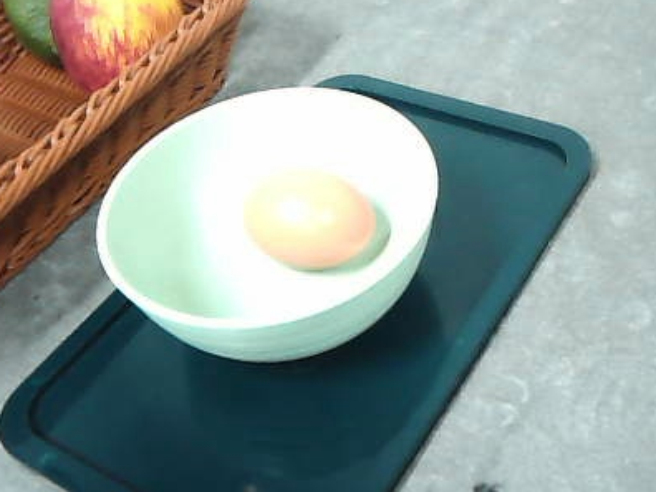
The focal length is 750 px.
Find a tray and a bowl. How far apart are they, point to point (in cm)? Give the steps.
Tray: pixel (153, 426), depth ≈ 30.7 cm
Bowl: pixel (178, 250), depth ≈ 32.8 cm
Difference across the image ≈ 7.4 cm
Depth difference = 32.8 - 30.7 = 2.1 cm
Straight-line distance = √(difference across the image² + depth difference²) = √(7.4² + 2.1²) = 7.7 cm
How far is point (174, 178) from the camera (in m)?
0.327
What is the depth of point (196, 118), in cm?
32.8
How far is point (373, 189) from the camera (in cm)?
33.3
